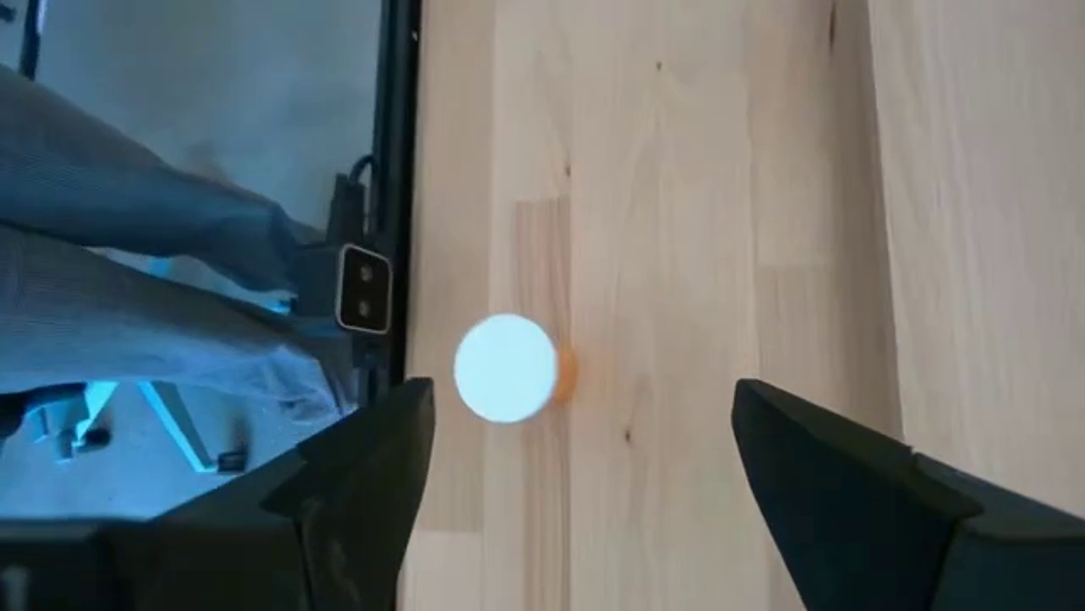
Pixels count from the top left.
**For the white cap at 506,355, is its width over 1.1 inches? (Y/N)**
Y

**Camera-to-white cap at 506,355 range? Report lengths in inches.**
9.3 inches

